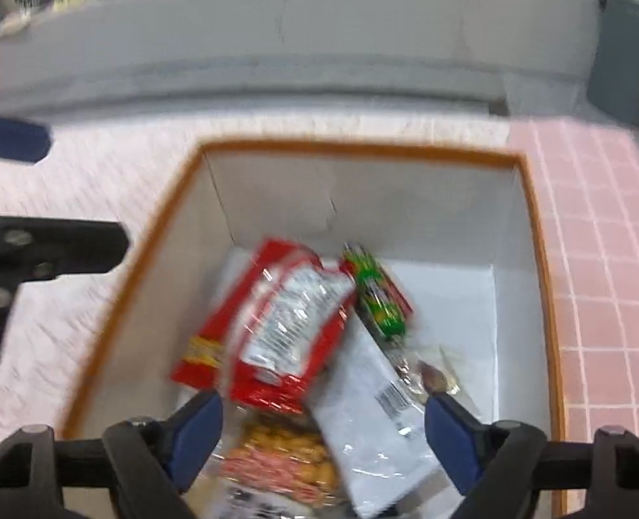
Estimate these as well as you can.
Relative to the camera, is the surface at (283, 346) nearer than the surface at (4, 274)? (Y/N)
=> N
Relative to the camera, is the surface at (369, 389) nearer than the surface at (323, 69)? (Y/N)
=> Y
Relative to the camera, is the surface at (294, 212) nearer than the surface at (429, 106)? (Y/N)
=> Y
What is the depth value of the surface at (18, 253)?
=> about 10.3 centimeters
